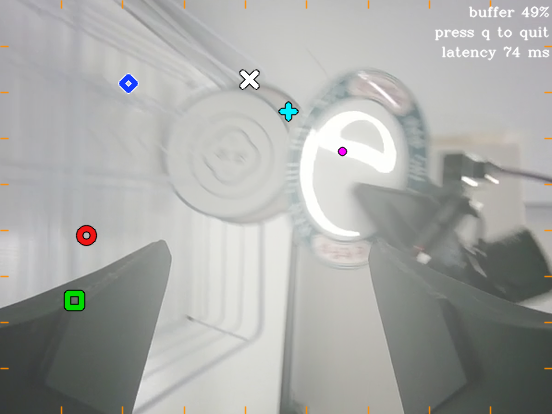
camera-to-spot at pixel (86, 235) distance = 41 centimetres
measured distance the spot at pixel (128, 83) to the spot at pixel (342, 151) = 30 centimetres
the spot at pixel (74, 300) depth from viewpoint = 9 centimetres
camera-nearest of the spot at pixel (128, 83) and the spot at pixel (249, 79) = The spot at pixel (128, 83)
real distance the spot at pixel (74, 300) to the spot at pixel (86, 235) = 36 centimetres
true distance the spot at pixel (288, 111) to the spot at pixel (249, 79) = 28 centimetres
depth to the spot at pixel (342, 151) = 34 centimetres
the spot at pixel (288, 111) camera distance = 49 centimetres
